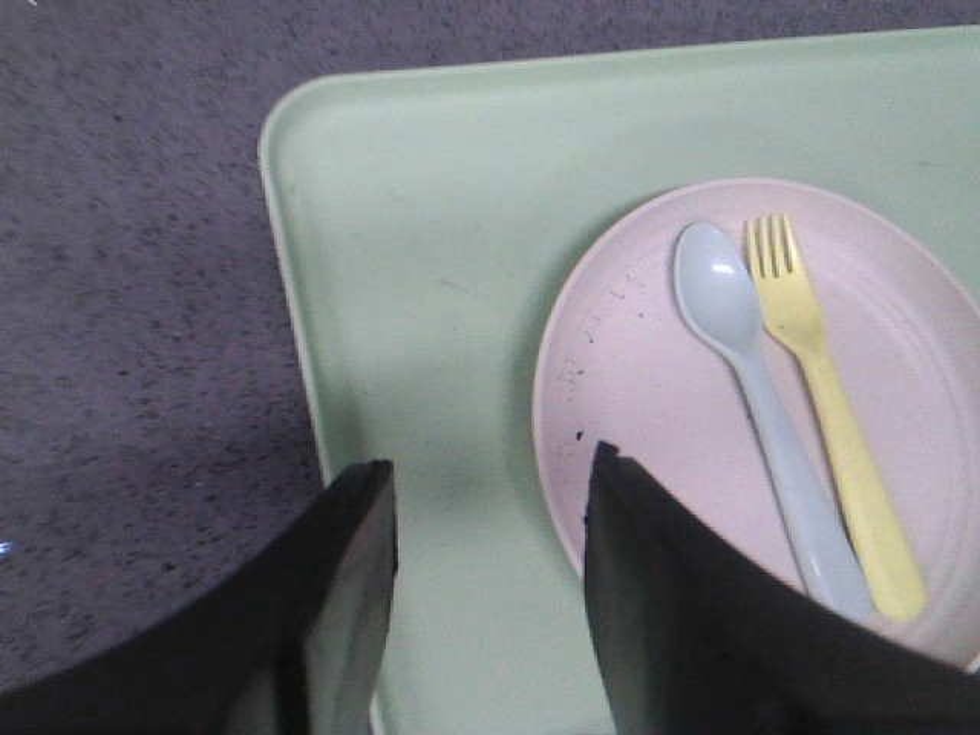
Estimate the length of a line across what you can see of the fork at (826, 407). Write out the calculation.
Physical size ≈ 16.1 cm
Edges: (757, 220), (906, 619)
Size in pixels = √((906 - 757)² + (619 - 220)²) = 426 px
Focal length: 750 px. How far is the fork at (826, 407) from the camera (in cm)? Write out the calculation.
Depth = focal length · physical size / size in pixels = 750 · 16.1 / 426 = 28.3 cm
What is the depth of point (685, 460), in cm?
28.6
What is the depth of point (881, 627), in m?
0.279
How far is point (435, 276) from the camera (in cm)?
29.0
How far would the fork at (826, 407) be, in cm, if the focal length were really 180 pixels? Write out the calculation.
Depth = focal length · physical size / size in pixels = 180 · 16.1 / 426 = 6.8 cm
